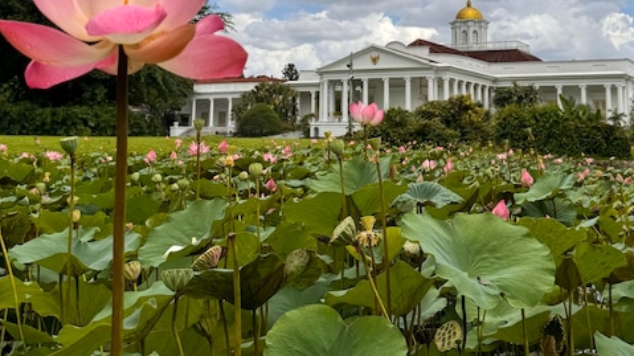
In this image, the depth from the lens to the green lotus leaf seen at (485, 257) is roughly 2.31 m.
